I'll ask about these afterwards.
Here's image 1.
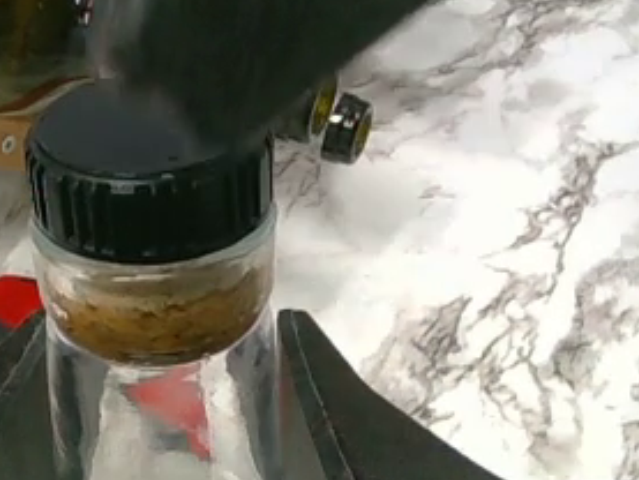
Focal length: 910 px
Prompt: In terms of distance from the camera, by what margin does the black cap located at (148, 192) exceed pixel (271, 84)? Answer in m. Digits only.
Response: 0.035

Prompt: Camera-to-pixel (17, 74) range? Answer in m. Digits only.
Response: 0.276

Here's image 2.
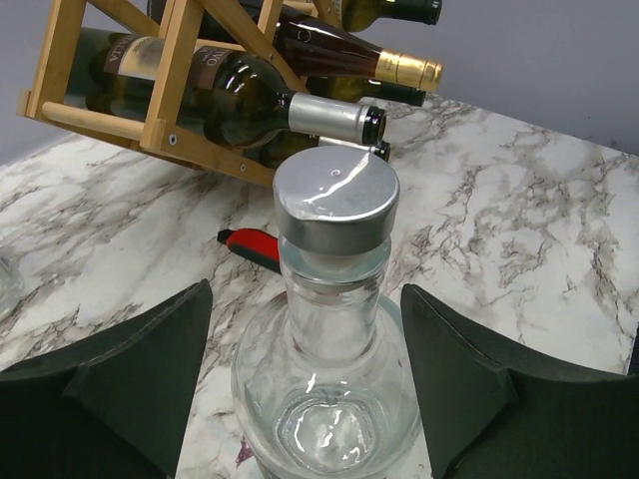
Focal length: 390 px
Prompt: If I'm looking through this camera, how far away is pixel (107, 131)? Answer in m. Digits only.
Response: 0.276

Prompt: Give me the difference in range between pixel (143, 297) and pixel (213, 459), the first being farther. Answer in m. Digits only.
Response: 0.094

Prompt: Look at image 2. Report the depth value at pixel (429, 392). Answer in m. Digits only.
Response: 0.112

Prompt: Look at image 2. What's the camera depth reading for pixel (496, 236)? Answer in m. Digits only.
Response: 0.425

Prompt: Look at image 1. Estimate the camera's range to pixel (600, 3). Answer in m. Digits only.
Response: 0.597

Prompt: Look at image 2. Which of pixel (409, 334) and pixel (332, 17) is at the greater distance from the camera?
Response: pixel (332, 17)

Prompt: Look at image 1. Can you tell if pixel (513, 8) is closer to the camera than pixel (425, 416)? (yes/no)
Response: No.

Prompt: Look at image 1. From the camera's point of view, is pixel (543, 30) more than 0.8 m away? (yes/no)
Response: No.

